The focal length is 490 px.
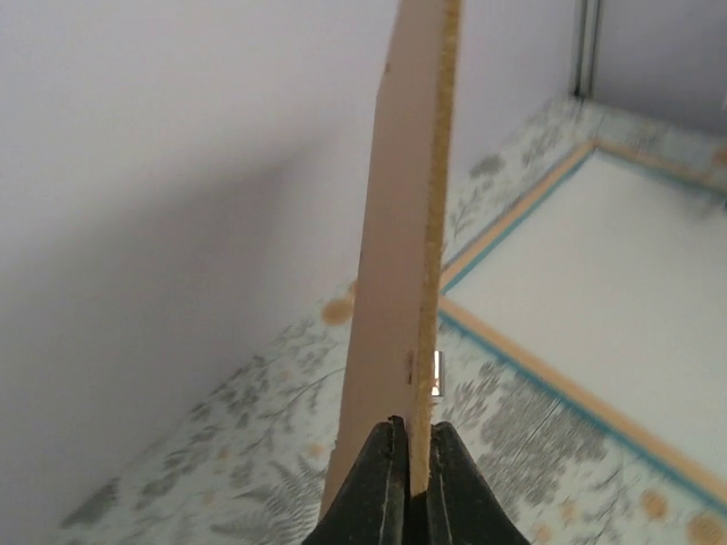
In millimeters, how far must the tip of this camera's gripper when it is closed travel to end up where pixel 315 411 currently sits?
426

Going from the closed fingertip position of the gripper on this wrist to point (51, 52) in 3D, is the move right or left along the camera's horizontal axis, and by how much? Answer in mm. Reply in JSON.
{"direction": "left", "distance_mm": 197}

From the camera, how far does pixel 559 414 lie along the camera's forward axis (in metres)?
0.430

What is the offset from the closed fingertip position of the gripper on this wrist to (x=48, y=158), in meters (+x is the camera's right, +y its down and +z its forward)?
(-0.215, -0.109, 0.242)

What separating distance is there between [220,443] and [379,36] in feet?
1.424

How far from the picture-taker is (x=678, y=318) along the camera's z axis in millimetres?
453

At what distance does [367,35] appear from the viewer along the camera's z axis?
46.3 cm

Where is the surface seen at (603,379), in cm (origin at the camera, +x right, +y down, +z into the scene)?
(22.3, 10.0, 43.8)

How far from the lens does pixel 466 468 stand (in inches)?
2.74

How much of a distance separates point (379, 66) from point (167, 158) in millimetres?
230

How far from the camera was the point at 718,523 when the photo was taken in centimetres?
34.5

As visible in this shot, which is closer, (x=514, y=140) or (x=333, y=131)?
(x=333, y=131)

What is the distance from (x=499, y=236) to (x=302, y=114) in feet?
0.888

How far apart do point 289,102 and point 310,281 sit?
0.208m

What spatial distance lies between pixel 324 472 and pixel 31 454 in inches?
9.79

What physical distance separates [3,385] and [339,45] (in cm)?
38.7

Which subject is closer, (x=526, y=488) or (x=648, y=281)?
(x=526, y=488)

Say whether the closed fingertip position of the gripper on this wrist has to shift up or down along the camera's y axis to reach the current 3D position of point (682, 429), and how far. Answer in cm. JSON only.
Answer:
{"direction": "down", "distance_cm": 9.9}

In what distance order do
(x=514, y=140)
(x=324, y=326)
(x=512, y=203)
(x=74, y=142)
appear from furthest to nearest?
(x=514, y=140)
(x=512, y=203)
(x=324, y=326)
(x=74, y=142)

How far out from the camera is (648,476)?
37.9 cm

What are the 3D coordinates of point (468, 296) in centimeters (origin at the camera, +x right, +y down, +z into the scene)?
(11.7, 2.7, 53.9)

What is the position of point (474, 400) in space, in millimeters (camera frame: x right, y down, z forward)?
(106, 122, 462)

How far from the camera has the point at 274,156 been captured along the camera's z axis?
45.8cm

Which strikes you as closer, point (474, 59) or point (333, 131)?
point (333, 131)

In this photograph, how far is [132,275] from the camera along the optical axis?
42.0 centimetres

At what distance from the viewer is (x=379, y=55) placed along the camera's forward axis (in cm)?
48.5

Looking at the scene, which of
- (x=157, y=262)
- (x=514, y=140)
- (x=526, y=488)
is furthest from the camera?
(x=514, y=140)
